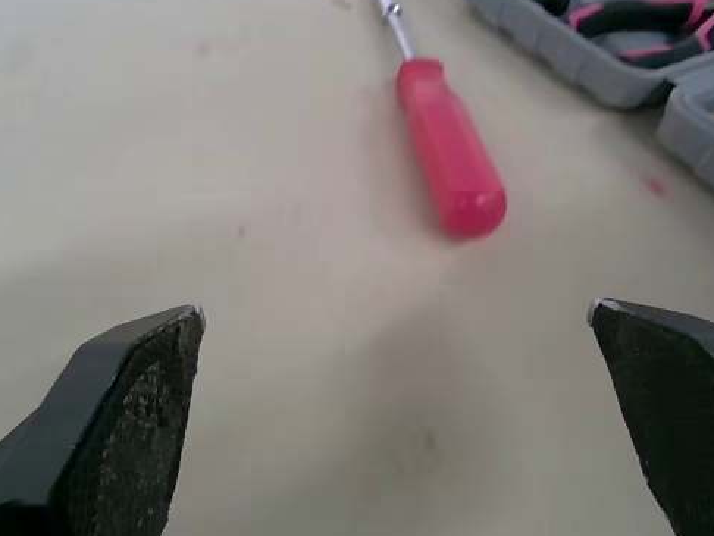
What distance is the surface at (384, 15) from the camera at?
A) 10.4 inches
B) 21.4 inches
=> A
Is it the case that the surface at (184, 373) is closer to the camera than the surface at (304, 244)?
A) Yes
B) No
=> A
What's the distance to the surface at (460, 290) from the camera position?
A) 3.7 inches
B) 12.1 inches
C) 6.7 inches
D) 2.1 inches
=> C
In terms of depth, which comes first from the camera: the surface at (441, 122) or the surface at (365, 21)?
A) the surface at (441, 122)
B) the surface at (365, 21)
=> A
